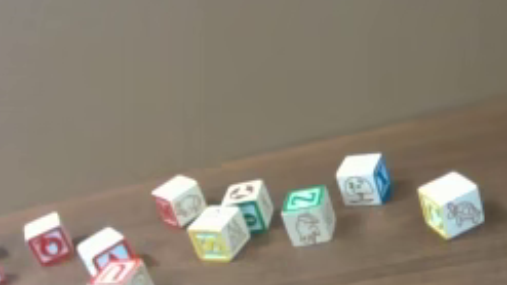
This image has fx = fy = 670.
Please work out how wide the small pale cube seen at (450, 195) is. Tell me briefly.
Around 3.9 cm, I'd say.
